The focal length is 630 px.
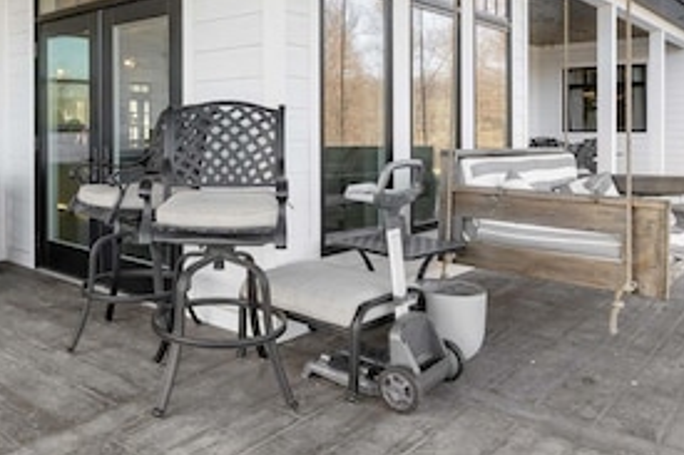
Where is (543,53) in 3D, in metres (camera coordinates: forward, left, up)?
(14.17, -4.17, 3.85)

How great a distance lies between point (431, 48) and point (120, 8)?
2.49 metres

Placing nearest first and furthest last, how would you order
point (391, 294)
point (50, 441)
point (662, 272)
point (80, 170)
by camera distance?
point (50, 441), point (391, 294), point (662, 272), point (80, 170)

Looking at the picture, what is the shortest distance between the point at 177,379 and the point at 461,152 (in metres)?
2.16

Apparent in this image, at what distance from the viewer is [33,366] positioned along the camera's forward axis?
2.98 meters

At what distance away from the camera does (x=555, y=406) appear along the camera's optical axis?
301 cm

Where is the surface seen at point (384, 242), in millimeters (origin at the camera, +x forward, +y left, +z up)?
(3057, -161, -46)

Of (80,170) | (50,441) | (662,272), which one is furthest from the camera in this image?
(80,170)

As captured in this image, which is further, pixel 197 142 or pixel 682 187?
pixel 682 187

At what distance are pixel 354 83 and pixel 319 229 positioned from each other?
1020mm

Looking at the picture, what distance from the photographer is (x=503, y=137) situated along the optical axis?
6.42 meters

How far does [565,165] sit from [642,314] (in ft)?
3.95

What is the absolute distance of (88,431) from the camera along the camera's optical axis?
242 centimetres

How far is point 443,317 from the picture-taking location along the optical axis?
123 inches

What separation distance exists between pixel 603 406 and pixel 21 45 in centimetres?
470

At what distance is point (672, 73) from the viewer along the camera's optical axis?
13.1m

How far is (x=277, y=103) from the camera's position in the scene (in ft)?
11.1

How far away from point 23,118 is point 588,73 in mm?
11989

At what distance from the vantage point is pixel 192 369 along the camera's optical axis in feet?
10.1

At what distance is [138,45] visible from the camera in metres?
4.05

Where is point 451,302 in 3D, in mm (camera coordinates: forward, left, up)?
(3088, -450, -306)

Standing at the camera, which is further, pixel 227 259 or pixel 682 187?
pixel 682 187

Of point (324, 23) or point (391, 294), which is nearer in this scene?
point (391, 294)
